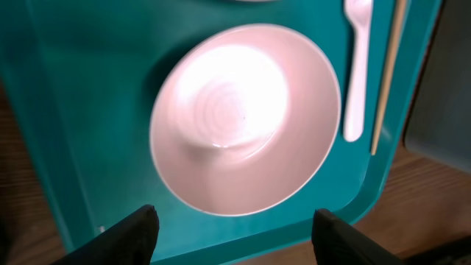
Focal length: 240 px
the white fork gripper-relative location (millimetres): 96 right / 73 up / 135 forward
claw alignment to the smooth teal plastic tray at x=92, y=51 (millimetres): 86 left / 53 up
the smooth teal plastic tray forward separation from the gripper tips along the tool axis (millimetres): 79
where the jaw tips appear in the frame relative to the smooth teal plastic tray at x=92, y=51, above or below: below
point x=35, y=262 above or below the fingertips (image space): below
